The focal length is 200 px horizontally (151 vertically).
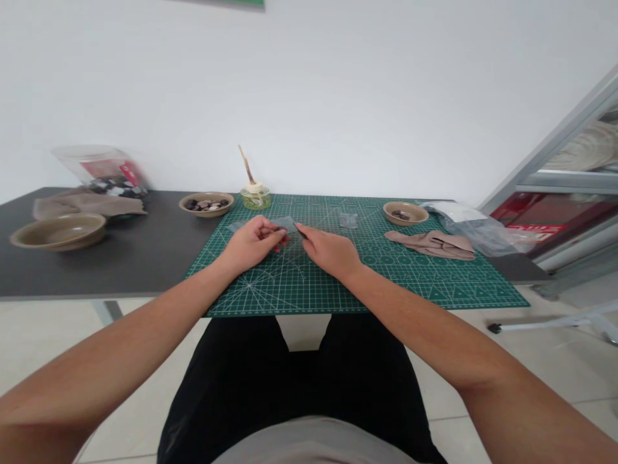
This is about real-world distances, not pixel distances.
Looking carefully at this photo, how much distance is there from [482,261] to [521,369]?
0.27 m

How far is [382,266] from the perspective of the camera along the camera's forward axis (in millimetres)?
379

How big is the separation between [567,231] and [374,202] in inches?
52.68

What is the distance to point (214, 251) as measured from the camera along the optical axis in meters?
0.41

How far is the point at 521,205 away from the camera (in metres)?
1.32

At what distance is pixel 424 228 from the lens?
0.49 meters

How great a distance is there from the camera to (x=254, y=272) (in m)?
0.37

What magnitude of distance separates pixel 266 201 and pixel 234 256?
0.29 m

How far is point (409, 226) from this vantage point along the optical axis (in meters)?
0.50

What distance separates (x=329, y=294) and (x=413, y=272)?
17.4 cm

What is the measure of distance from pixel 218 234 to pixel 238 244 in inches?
5.97

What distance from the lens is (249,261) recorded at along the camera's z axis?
1.078 ft

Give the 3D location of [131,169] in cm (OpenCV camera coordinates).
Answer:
(-44.0, -20.7, 54.7)

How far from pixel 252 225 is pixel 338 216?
10.04 inches

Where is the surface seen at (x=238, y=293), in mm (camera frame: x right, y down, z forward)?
(-111, 131, 334)

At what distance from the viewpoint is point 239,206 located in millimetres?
551

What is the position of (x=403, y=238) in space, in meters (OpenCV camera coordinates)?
(0.217, 0.020, 0.439)

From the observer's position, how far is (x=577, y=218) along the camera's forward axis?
1.00 metres
